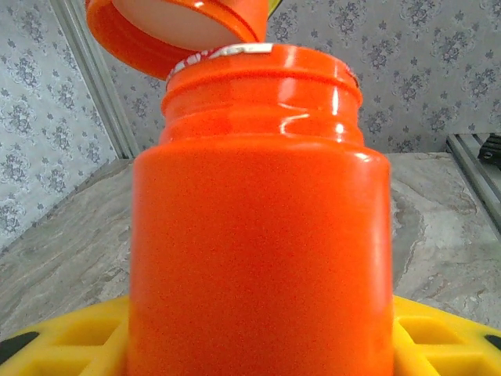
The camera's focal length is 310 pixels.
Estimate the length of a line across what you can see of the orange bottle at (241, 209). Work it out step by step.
Actual span ≈ 4.4 cm
Opposite edges: (133, 209), (389, 209)
Span in the image = 389 - 133 = 256 px
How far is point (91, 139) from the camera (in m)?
0.69
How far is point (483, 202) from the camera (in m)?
0.43
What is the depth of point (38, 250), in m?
0.48
